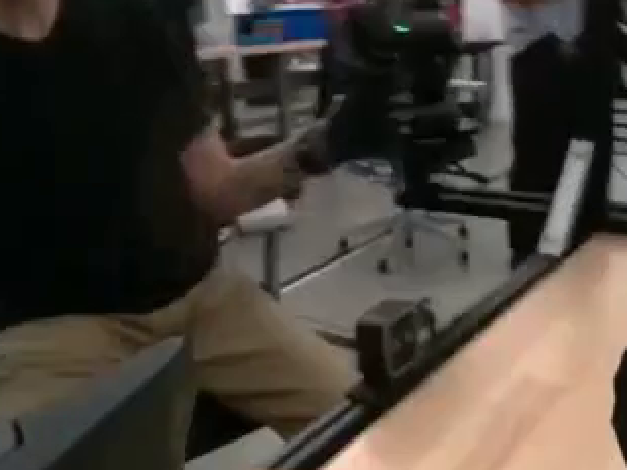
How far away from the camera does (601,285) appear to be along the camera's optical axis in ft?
2.068

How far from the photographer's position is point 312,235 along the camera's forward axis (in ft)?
11.932

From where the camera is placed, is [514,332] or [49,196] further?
[49,196]

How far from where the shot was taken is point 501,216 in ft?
2.856

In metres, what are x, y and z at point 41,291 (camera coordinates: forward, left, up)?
(0.716, 0.288, -0.061)

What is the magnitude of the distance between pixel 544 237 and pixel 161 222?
1.459 feet

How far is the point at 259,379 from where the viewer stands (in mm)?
761

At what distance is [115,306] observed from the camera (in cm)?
74.8

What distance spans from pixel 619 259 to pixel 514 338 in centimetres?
23.1

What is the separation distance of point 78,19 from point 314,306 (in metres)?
2.153

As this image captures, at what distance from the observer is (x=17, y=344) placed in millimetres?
702

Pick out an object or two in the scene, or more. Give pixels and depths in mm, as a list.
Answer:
- black shirt (45, 157): 672 mm

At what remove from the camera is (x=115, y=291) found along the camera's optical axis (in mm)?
744

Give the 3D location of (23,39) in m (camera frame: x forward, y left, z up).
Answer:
(0.652, 0.278, 0.188)

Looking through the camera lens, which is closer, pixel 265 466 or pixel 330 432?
pixel 265 466

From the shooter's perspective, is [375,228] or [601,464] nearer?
[601,464]

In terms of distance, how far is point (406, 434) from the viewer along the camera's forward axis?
1.396ft

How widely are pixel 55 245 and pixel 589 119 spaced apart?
23.98 inches
